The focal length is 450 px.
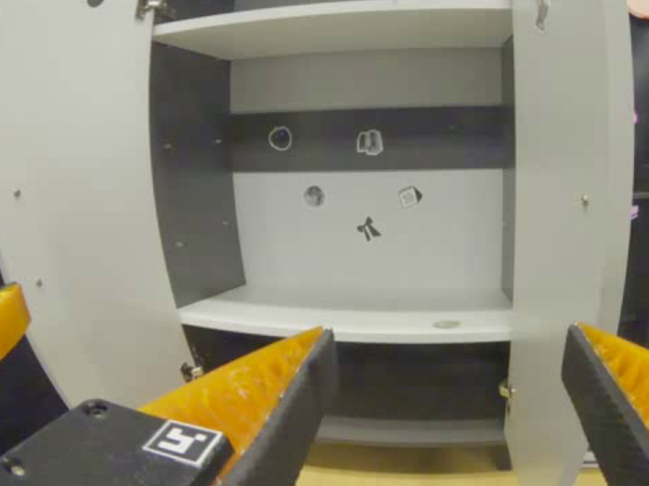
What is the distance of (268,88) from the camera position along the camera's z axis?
2.546 feet

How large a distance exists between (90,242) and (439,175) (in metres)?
0.588

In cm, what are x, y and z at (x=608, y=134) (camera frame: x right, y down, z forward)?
(13.1, -5.5, 16.6)

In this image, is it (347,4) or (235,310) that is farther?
(235,310)

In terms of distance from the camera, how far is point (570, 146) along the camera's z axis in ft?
0.761

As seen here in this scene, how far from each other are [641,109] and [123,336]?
1.143m

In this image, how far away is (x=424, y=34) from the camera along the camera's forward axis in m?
0.523

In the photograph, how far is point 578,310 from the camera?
23.0 cm

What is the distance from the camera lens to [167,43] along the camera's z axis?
1.804 ft

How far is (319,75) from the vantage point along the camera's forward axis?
0.745m

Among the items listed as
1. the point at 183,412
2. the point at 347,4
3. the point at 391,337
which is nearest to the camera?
the point at 183,412

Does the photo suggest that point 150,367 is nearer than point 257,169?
Yes

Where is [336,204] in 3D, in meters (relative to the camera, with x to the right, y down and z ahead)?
(0.023, -0.083, 0.830)

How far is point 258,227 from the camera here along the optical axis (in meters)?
0.876

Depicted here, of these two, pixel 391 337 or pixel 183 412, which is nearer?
pixel 183 412

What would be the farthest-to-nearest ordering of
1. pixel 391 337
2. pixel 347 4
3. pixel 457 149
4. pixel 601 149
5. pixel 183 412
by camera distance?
pixel 457 149
pixel 391 337
pixel 347 4
pixel 601 149
pixel 183 412

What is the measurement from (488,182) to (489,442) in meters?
0.536

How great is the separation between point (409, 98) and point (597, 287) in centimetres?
61.0

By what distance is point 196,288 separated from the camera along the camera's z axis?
0.725 meters

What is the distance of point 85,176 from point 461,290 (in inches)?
25.76

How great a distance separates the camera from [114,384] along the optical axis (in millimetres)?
509

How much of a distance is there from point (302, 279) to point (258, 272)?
0.093 meters

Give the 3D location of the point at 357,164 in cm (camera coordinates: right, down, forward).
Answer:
(5.9, -16.4, 79.5)
